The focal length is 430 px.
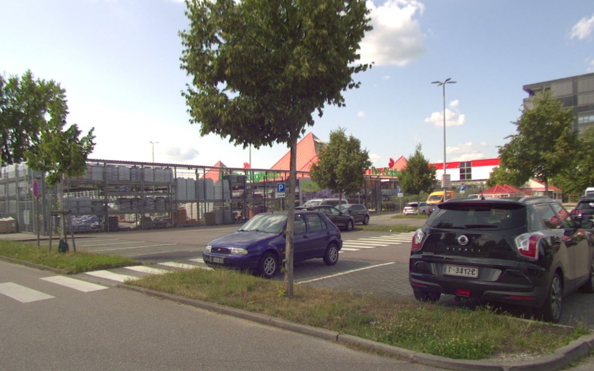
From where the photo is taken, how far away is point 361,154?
26.2 metres

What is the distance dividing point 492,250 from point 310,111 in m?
2.98

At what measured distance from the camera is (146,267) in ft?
34.8

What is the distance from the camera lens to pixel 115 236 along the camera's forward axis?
24.1 metres

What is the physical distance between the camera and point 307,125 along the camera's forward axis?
658 centimetres

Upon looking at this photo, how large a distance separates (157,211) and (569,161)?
80.6 ft

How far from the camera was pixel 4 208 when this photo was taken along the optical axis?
29.3 metres

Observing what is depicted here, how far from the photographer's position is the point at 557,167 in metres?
18.9

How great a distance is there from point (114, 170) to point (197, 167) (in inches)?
273

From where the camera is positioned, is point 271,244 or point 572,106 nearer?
point 271,244

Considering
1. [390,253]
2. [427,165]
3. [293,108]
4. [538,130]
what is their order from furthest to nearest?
[427,165] → [538,130] → [390,253] → [293,108]

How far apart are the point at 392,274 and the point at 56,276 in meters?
7.45

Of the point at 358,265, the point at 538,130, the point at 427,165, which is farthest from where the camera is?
the point at 427,165

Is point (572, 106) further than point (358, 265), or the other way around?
point (572, 106)

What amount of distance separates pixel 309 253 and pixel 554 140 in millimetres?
14898

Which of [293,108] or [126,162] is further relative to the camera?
[126,162]

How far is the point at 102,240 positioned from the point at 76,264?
12299 mm

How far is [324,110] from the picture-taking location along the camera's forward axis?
265 inches

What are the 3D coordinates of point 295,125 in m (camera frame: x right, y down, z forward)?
(-0.04, -0.89, 6.58)

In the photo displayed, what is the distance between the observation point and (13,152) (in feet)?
198

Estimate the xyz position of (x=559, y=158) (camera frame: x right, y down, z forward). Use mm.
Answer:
(10461, -1015, 18049)

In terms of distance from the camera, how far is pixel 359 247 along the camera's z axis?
15.7 metres

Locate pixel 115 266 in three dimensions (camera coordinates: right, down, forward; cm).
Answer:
(-458, 197, 1030)
